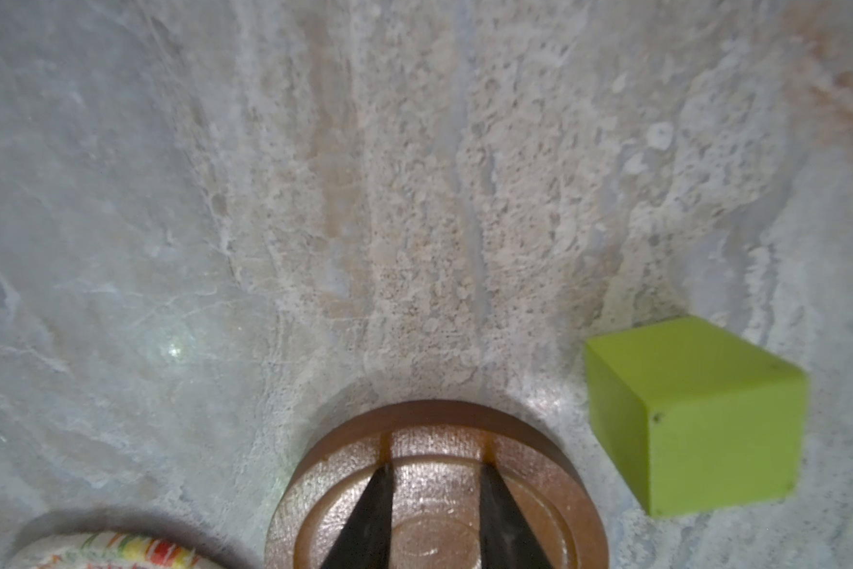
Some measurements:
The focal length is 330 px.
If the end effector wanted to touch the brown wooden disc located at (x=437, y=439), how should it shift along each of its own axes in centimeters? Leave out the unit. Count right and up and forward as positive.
(+0.1, +1.4, +0.2)
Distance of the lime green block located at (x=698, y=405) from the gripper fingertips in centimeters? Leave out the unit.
6.8
